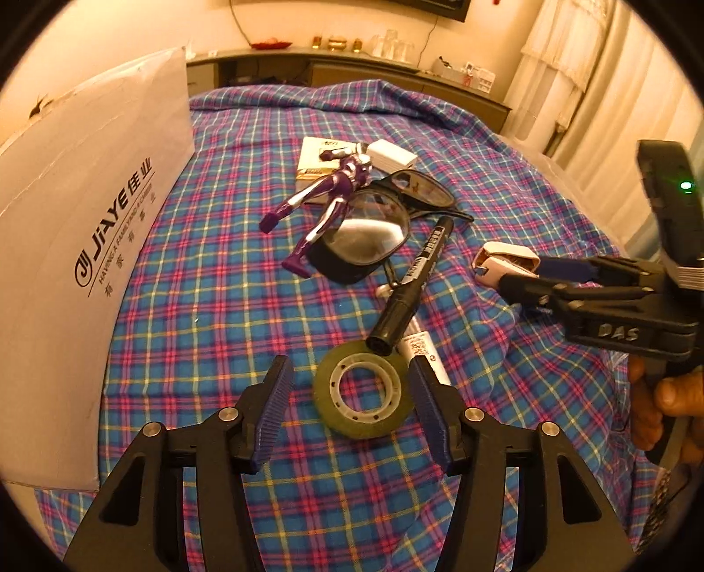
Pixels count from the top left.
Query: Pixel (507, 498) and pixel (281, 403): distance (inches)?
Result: 5.1
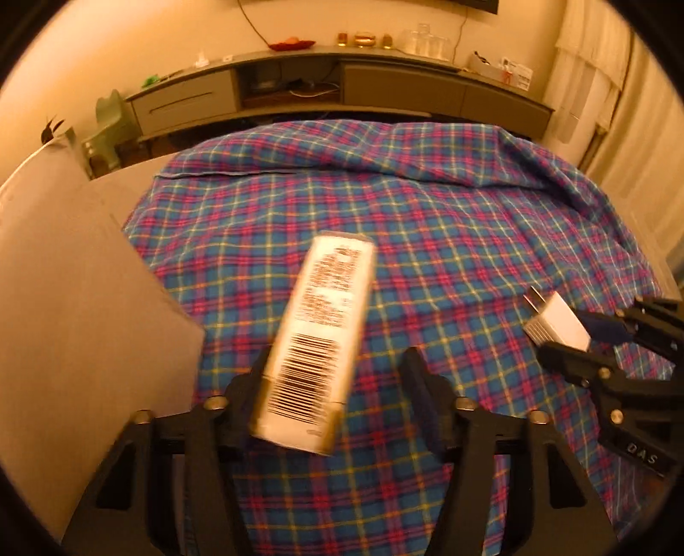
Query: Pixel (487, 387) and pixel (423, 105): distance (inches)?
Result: 49.5
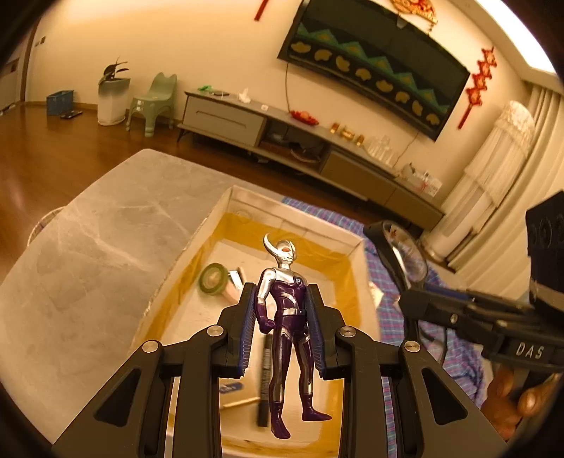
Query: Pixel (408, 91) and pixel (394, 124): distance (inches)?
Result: 13.2
